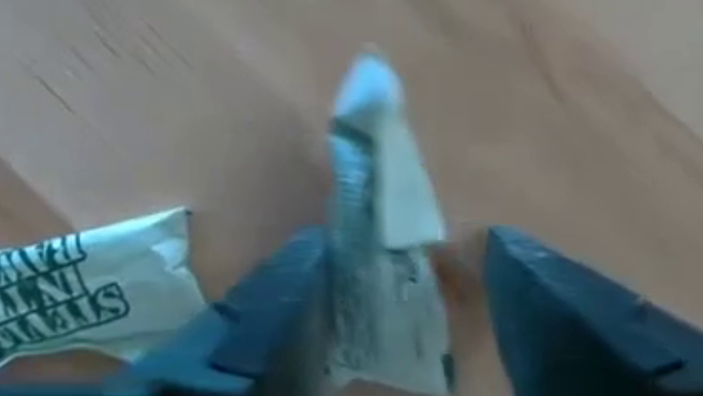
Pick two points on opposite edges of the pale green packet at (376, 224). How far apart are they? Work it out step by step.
True size ≈ 1.7 cm
Opposite edges: (329, 224), (444, 225)
Size in the image = √((444 - 329)² + (225 - 224)²) = 115 px
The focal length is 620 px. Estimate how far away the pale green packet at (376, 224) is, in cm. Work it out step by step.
Depth = focal length × true size / size in the image = 620 × 1.7 / 115 = 9.2 cm
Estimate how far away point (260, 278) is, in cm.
8.3
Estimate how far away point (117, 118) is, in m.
0.10
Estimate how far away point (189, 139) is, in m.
0.10
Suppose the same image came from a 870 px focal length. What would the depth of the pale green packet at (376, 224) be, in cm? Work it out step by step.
Depth = focal length × true size / size in the image = 870 × 1.7 / 115 = 12.9 cm
